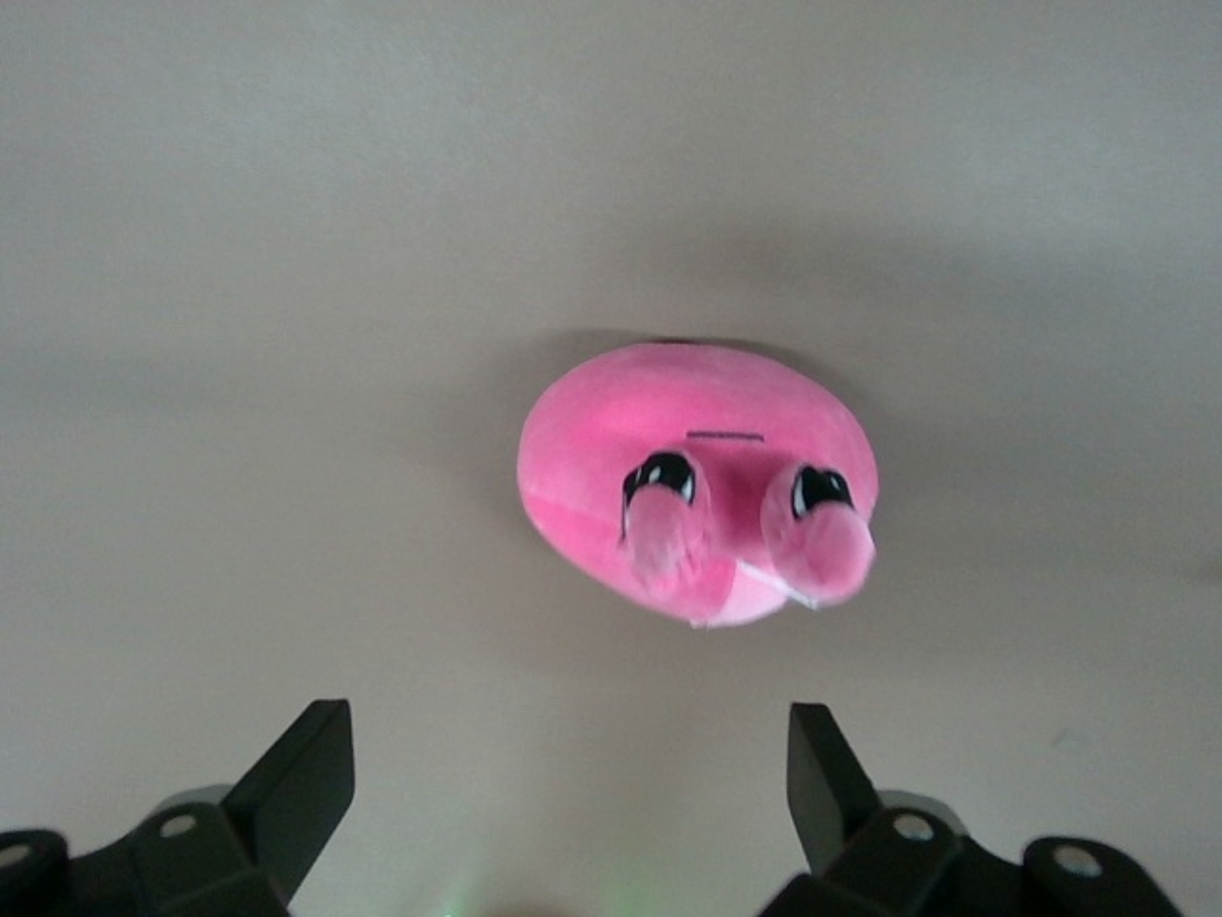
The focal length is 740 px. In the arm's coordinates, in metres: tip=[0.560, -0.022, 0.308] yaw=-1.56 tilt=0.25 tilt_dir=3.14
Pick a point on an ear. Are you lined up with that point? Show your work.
Ear: pixel (821, 545)
Going straight down, the gripper lands at: (595, 464)
Gap right in the image ≈ 0.089 m
Gap up in the image ≈ -0.011 m
Image right, in the arm's axes = (cos(yaw), sin(yaw)) = (cos(-1.56), sin(-1.56)) = (0.011, -1.000)
Image up, in the arm's axes = (-sin(yaw), cos(yaw)) = (1.000, 0.011)
Move = gap right × image right + gap up × image up = 0.089 × (0.011, -1.000) + (-0.011) × (1.000, 0.011) = (-0.010, -0.089) m
Target = tip + move = (0.560, -0.022) + (-0.010, -0.089) = (0.550, -0.111) m
Length of the move = √((-0.010)² + (-0.089)²) = 0.090 m
Lined up (within 0.02 m)? 0.090 ≥ 0.02, so no
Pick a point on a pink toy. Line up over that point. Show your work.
Pink toy: pixel (697, 476)
Going straight down, the gripper lands at: (595, 464)
Gap right in the image ≈ 0.043 m
Gap up in the image ≈ 0.010 m
Image right, in the arm's axes = (cos(yaw), sin(yaw)) = (cos(-1.56), sin(-1.56)) = (0.011, -1.000)
Image up, in the arm's axes = (-sin(yaw), cos(yaw)) = (1.000, 0.011)
Move = gap right × image right + gap up × image up = 0.043 × (0.011, -1.000) + 0.010 × (1.000, 0.011) = (0.010, -0.043) m
Target = tip + move = (0.560, -0.022) + (0.010, -0.043) = (0.570, -0.065) m
Length of the move = √(0.010² + (-0.043)²) = 0.044 m
Lined up before the move (within 0.02 m)? 0.044 ≥ 0.02, so no
